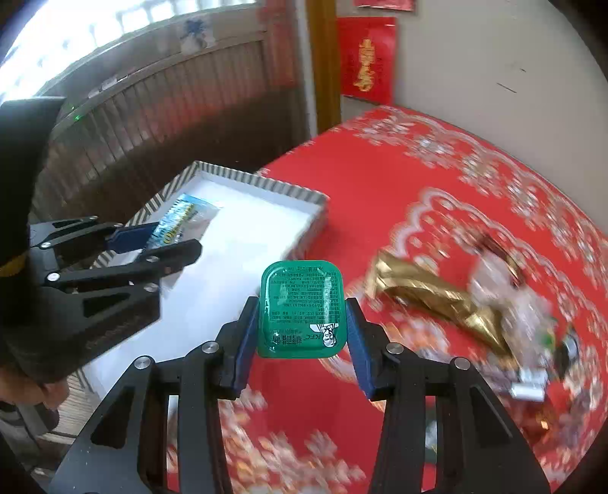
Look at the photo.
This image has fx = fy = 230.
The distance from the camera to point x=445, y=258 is 22.1 centimeters.
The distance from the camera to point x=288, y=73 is 49.1 centimeters.
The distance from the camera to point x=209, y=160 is 48.8 centimeters.
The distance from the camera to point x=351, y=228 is 25.8 centimeters.
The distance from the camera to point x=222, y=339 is 8.1 centimeters.
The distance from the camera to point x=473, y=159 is 33.5 centimeters.
